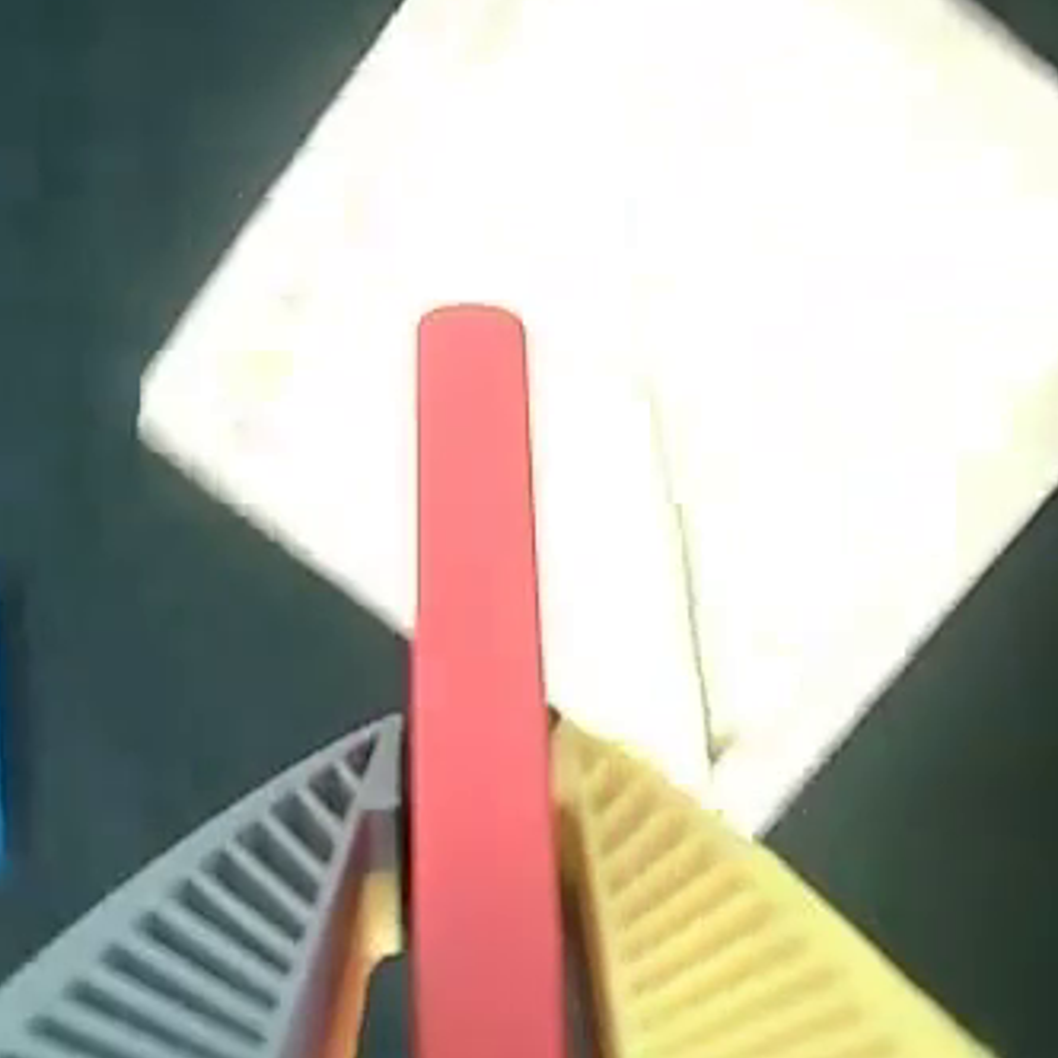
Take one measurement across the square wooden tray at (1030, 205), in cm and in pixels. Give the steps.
Real span ≈ 12.2 cm
Opposite edges: (371, 54), (978, 575)
Span in the image = √((978 - 371)² + (575 - 54)²) = 800 px
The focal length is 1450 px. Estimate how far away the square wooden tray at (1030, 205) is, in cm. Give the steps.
Distance = focal length × real span / span in the image = 1450 × 12.2 / 800 = 22.1 cm
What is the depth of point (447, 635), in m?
0.107
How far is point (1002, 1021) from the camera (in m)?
0.249
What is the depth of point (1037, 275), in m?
0.219
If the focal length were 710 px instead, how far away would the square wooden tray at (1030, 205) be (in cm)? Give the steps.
Distance = focal length × real span / span in the image = 710 × 12.2 / 800 = 10.8 cm
